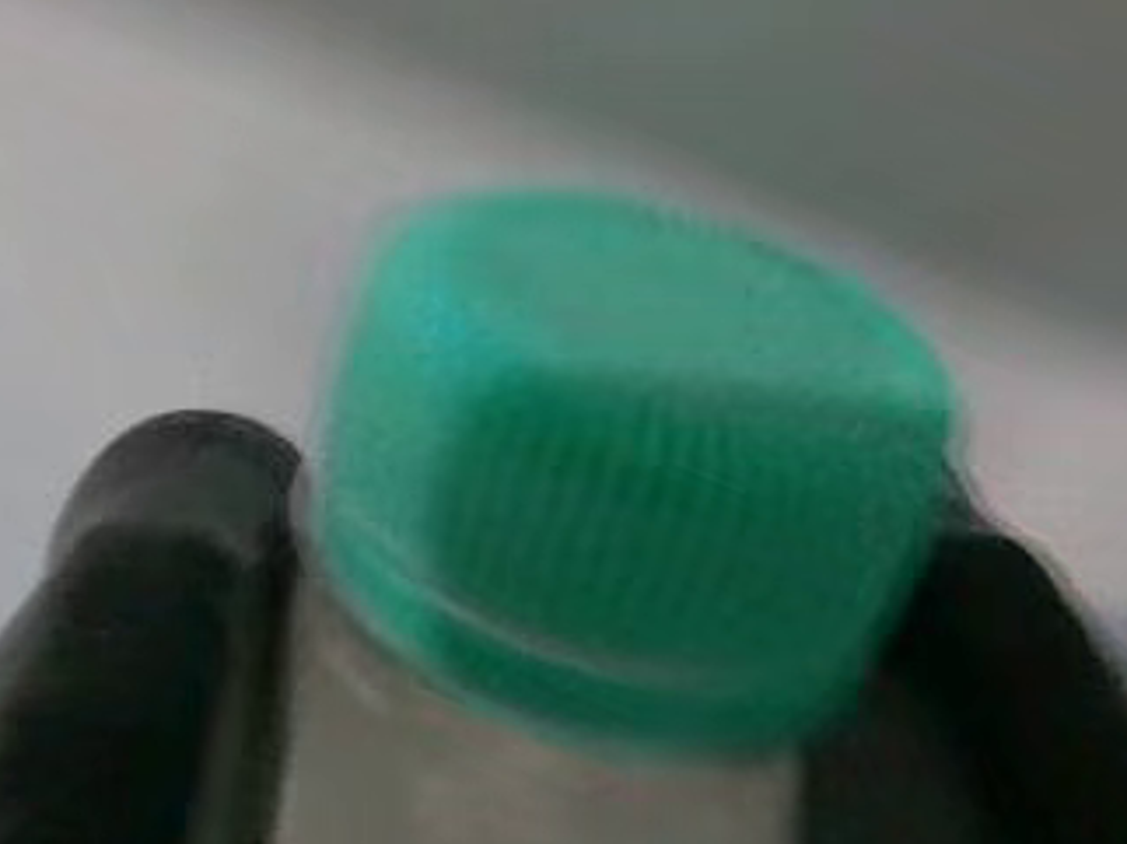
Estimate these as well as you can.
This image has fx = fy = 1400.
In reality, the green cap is 0.031 metres wide.
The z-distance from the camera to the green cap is 0.064 metres.
